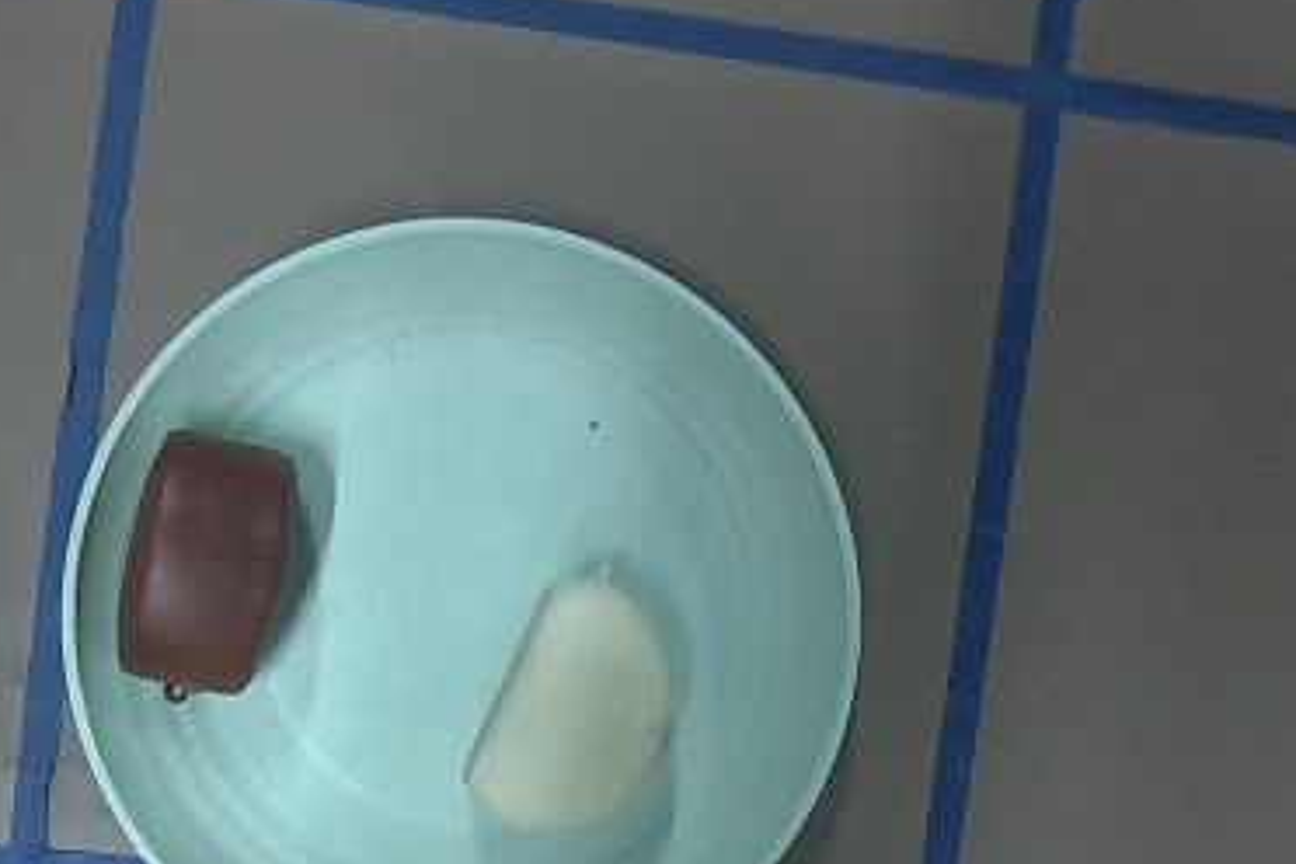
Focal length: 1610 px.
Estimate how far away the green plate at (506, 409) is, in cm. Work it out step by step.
Actual span ~ 20.0 cm
Edge pixels: (64, 616), (858, 616)
Span in pixels = 858 - 64 = 794 px
Depth = focal length * actual span / span in pixels = 1610 * 20.0 / 794 = 40.6 cm
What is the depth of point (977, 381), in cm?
43.3
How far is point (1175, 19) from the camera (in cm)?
43.2
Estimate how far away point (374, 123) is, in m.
0.425
